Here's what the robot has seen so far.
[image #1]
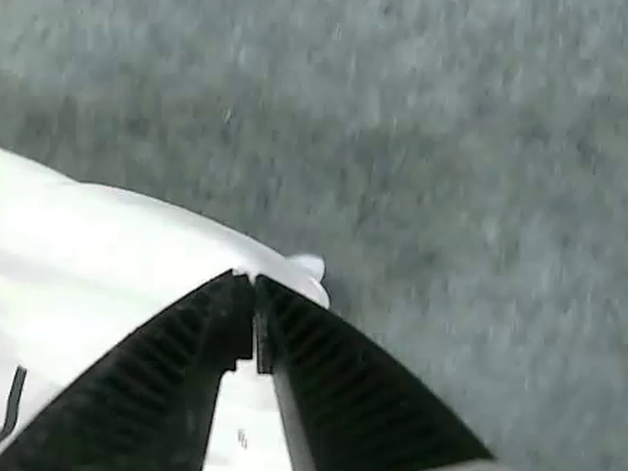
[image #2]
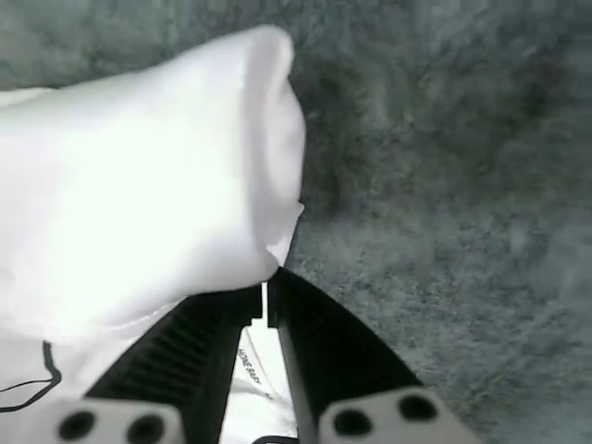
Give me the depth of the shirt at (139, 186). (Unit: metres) 0.125 metres
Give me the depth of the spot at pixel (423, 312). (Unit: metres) 0.156 metres
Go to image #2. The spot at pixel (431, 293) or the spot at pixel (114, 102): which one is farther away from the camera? the spot at pixel (431, 293)
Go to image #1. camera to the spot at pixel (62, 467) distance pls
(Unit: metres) 0.082 metres
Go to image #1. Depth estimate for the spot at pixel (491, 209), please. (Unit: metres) 0.236 metres
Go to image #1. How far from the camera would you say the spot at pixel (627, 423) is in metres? 0.256 metres
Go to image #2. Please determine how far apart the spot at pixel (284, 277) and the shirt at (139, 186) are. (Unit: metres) 0.051 metres
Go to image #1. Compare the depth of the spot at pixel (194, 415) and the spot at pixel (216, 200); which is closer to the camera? the spot at pixel (194, 415)
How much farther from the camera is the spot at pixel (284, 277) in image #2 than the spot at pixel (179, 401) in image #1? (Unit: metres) 0.032 metres
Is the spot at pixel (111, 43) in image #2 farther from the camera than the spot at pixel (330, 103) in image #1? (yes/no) no
